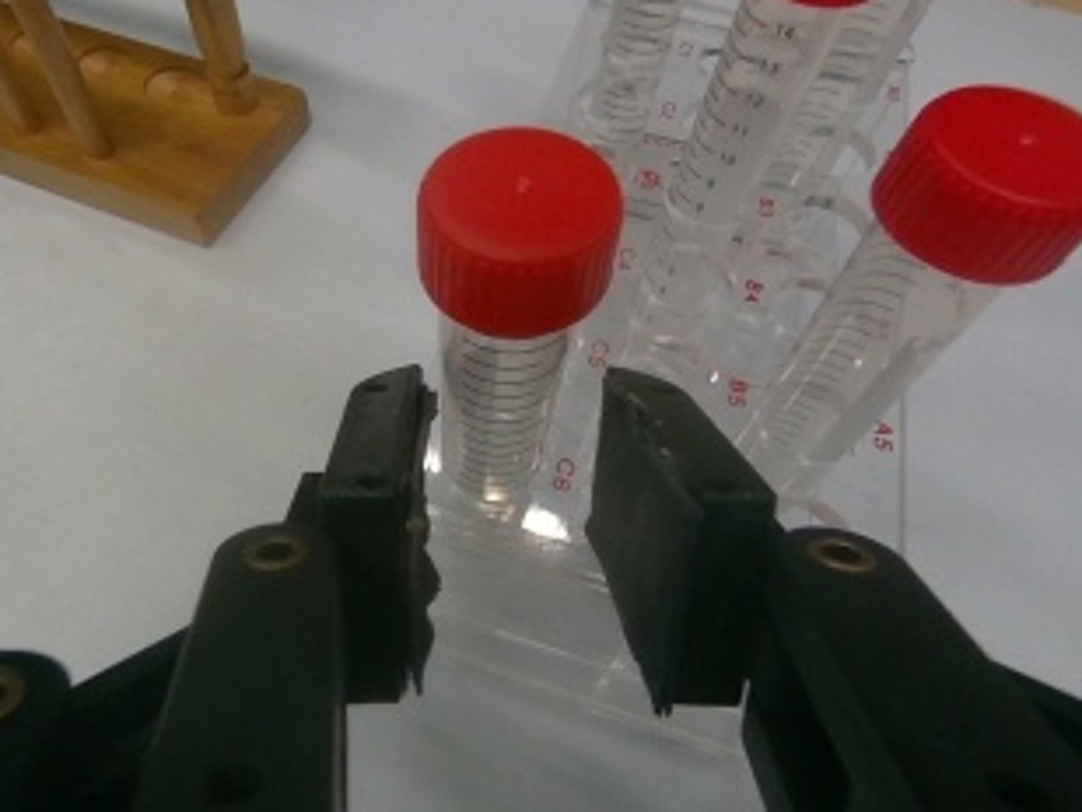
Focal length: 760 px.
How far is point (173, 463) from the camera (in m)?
0.200
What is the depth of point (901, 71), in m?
0.176
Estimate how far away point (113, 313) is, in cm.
22.8
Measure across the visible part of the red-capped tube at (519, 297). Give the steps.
Physical size ≈ 4.6 cm
Edge pixels: (519, 131), (519, 505)
Size in pixels = 505 - 131 = 374 px
